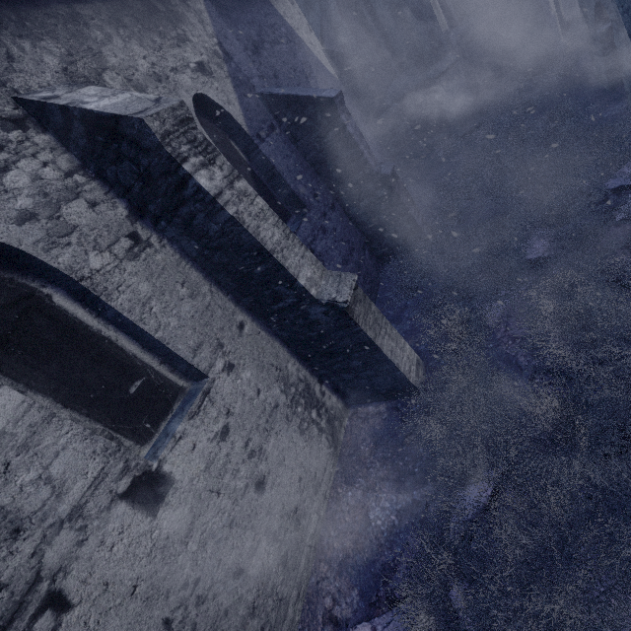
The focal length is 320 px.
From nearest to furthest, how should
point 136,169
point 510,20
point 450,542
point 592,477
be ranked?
point 592,477 → point 450,542 → point 136,169 → point 510,20

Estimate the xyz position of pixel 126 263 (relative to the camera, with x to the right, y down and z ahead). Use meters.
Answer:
(-2.15, -0.59, 3.59)

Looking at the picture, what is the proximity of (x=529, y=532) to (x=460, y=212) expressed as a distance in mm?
6670

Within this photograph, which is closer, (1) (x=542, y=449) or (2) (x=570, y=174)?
(1) (x=542, y=449)

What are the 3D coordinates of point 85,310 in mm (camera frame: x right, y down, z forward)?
(-2548, -60, 3492)

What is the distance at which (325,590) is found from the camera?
3.95m

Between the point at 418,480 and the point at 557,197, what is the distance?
539cm

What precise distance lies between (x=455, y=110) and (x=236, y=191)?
409 inches

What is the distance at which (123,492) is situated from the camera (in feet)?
9.74

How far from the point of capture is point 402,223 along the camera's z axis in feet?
25.0

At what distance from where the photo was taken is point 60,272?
313 centimetres

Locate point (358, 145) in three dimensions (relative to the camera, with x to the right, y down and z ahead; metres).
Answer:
(0.91, -3.60, 6.68)

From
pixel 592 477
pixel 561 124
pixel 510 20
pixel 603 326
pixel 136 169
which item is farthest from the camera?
pixel 510 20

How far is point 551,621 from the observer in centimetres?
239

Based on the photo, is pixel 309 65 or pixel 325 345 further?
pixel 309 65

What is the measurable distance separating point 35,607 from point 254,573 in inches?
81.3

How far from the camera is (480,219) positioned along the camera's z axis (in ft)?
21.6

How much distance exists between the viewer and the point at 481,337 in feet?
16.0

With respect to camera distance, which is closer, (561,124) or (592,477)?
(592,477)

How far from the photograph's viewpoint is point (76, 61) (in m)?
3.83

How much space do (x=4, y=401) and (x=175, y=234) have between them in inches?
92.8

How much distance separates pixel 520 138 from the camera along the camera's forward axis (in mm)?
8070

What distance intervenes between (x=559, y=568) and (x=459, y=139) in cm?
1196
